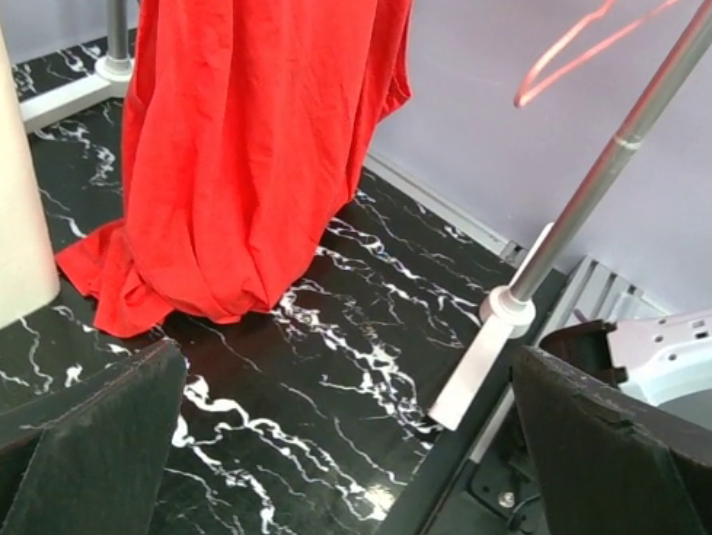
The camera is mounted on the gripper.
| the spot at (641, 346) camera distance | 449 mm |
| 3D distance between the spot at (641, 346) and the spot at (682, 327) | 33 mm |
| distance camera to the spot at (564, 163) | 740 mm |
